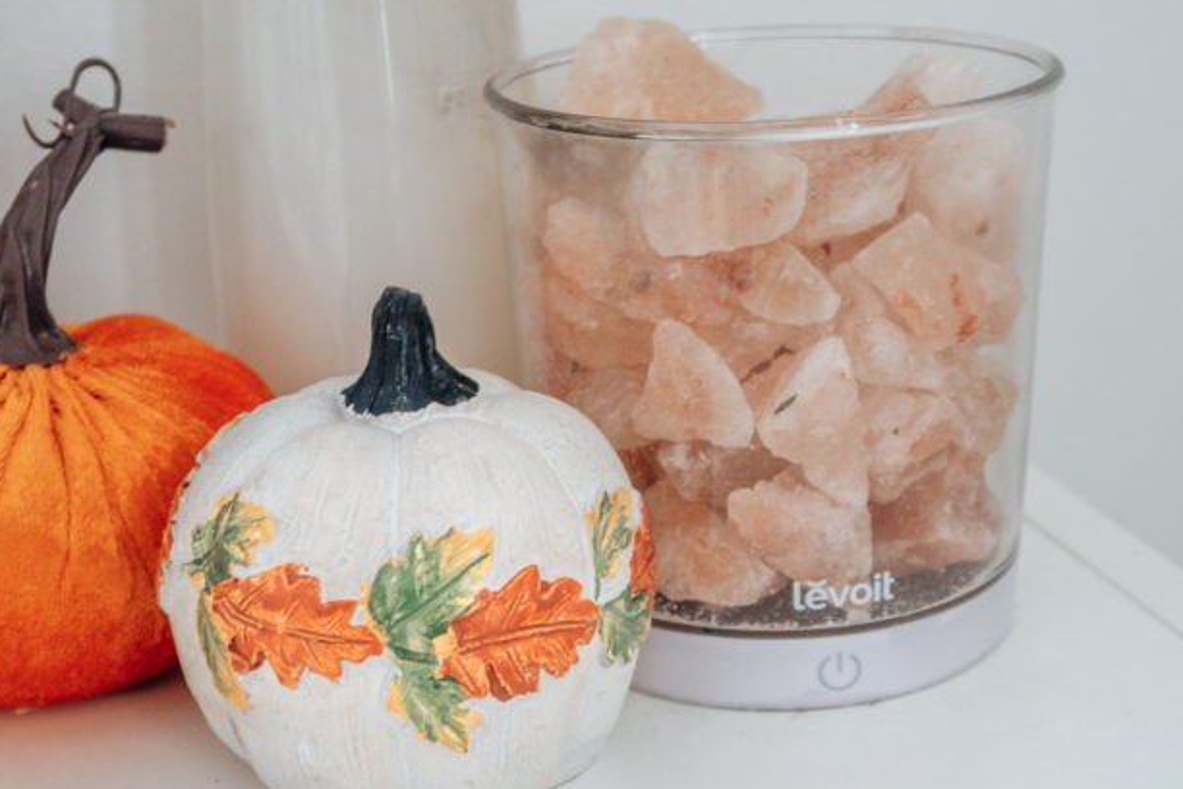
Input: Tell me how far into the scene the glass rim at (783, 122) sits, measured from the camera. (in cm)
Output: 51
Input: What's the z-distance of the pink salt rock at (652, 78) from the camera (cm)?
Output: 55
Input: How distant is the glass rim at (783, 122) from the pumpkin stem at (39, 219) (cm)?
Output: 17
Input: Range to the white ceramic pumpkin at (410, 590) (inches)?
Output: 19
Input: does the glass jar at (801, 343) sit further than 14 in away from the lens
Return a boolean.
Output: true
